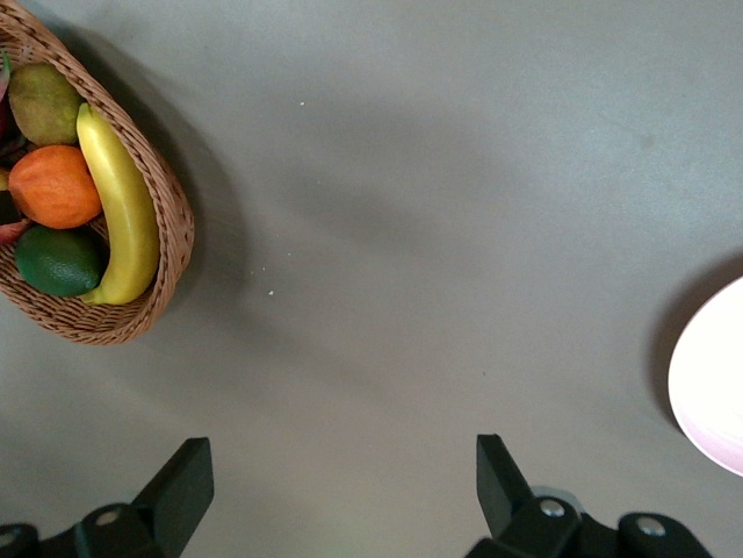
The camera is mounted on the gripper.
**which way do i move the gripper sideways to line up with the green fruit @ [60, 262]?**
Left

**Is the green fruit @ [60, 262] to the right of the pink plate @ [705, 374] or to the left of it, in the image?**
Left

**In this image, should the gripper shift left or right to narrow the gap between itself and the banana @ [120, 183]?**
Left

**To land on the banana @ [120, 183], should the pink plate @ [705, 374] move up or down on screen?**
Up

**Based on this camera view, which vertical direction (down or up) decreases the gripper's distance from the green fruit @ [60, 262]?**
Up

